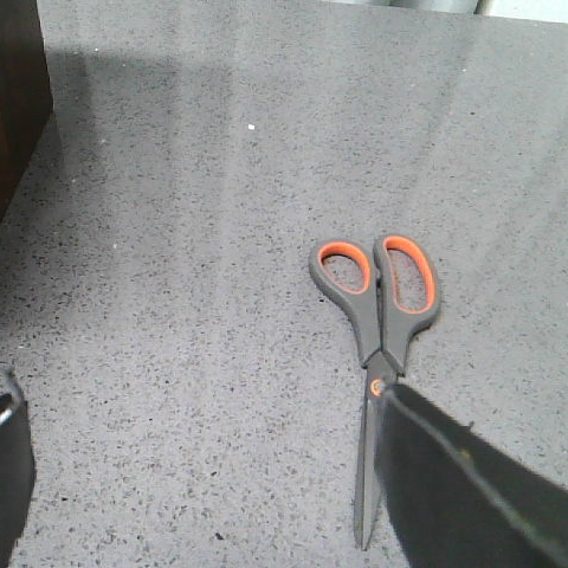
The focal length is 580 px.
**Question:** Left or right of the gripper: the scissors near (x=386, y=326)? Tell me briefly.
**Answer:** Right, no doubt.

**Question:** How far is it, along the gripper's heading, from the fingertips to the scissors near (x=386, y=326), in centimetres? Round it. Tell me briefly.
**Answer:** Around 20 centimetres forward.

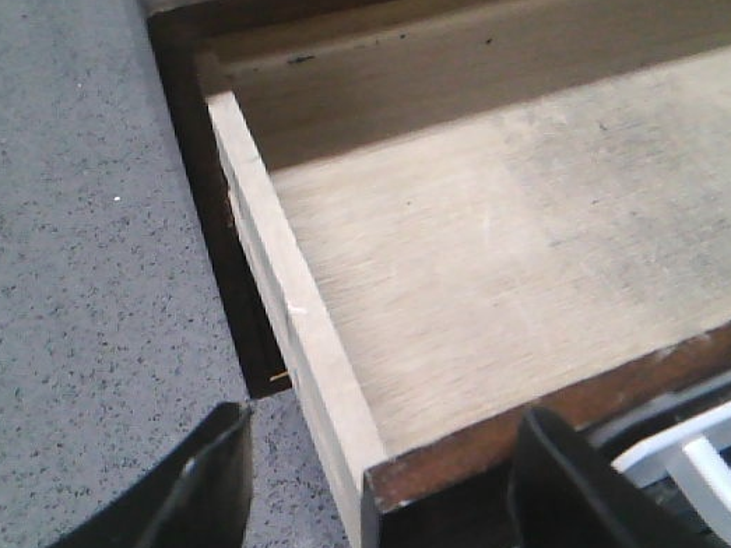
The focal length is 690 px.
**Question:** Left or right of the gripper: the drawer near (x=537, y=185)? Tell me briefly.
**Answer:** Right, no doubt.

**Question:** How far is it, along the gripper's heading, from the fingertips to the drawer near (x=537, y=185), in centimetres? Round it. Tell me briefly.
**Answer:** Around 17 centimetres forward.

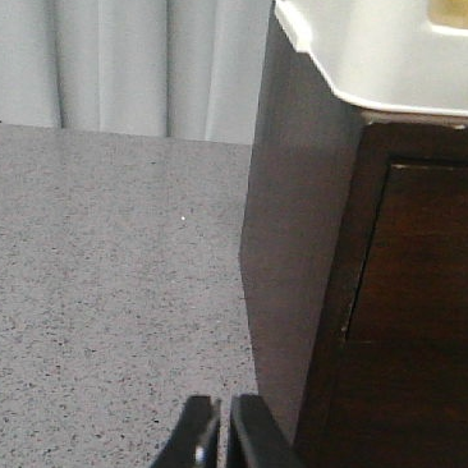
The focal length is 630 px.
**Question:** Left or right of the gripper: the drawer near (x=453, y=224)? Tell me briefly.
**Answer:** Right, no doubt.

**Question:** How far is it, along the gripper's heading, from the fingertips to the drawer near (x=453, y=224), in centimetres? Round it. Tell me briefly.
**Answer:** Around 12 centimetres forward.

